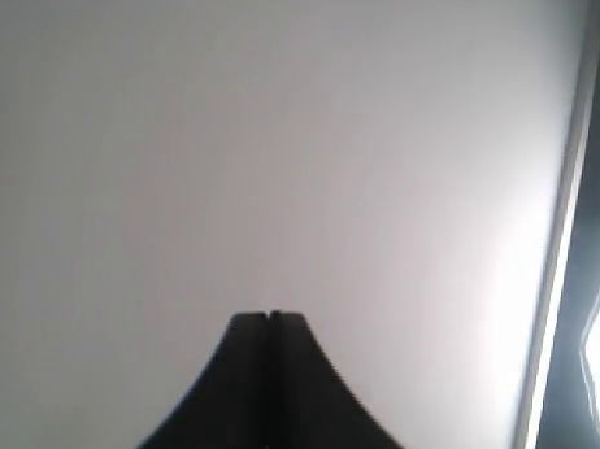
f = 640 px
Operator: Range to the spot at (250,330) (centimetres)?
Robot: Depth: 10.7 centimetres.
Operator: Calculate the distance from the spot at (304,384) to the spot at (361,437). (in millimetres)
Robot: I get 14 millimetres.
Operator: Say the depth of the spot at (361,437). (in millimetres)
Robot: It's about 78 millimetres away.
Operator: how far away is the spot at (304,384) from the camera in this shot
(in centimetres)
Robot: Somewhere near 9.0 centimetres.
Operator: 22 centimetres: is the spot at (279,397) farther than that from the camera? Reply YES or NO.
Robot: NO.
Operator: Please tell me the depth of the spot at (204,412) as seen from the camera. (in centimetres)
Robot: Roughly 8.2 centimetres.
